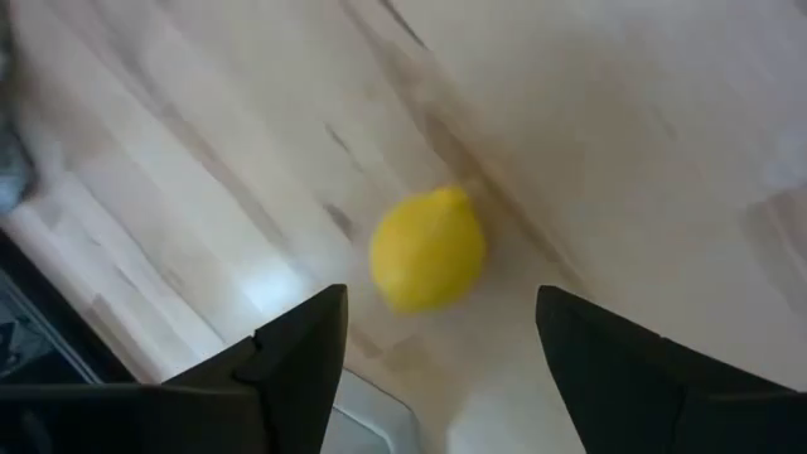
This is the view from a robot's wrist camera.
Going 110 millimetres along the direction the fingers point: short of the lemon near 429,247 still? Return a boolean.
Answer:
False
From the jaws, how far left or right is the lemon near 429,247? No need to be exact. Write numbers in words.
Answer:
Left two millimetres.
